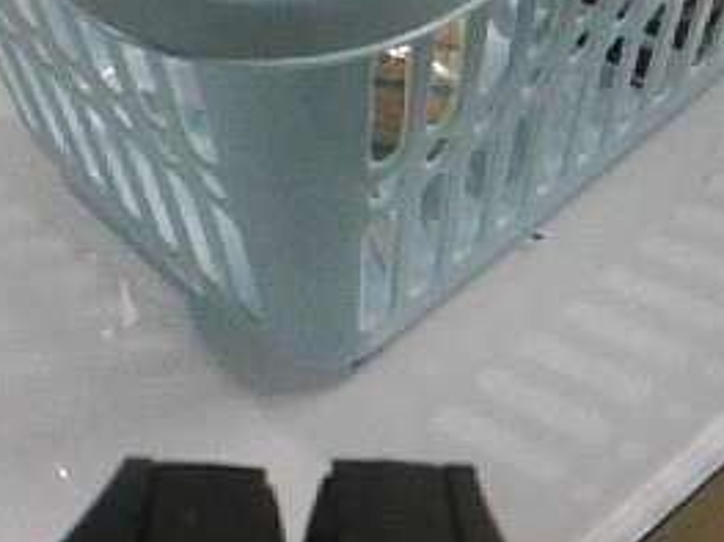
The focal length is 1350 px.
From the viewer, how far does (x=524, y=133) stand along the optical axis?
421mm

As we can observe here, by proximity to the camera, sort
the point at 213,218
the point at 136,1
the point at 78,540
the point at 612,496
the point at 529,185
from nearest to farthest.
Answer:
1. the point at 78,540
2. the point at 136,1
3. the point at 213,218
4. the point at 612,496
5. the point at 529,185

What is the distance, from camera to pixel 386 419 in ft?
1.354

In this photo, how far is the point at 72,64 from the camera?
372 mm

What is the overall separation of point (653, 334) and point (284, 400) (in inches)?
4.64

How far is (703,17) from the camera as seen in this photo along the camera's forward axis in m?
0.437

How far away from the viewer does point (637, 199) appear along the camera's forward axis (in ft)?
1.524

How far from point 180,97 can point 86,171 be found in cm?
11.7

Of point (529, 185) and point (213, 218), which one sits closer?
point (213, 218)

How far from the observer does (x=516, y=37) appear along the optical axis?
345 millimetres

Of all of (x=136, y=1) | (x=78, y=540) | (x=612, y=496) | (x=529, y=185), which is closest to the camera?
(x=78, y=540)

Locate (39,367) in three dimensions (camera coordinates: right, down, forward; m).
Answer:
(-0.103, 0.031, 0.429)

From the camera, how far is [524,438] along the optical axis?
1.337 ft

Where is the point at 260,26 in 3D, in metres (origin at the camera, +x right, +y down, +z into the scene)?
(-0.020, -0.047, 0.260)

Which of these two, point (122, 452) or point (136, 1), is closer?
point (136, 1)

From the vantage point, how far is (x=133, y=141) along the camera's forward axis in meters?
0.382

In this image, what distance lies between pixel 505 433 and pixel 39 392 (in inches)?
5.74

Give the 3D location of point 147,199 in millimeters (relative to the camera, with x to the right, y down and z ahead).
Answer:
(-66, -22, 411)

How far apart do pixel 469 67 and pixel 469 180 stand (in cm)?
8.9

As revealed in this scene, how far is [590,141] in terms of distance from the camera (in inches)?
17.58

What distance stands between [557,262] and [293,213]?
13.5 centimetres

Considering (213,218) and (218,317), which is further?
(218,317)

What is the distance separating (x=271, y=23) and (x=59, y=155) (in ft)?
0.707
